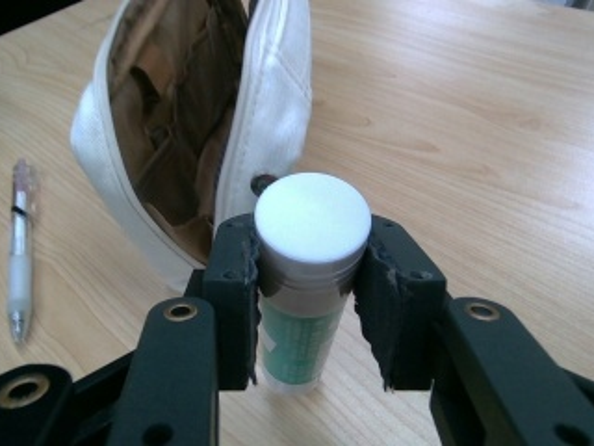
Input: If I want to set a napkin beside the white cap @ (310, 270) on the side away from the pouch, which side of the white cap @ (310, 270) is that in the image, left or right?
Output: Right
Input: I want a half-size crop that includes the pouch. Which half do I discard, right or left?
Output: Right
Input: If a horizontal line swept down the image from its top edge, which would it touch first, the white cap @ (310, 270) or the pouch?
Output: The pouch
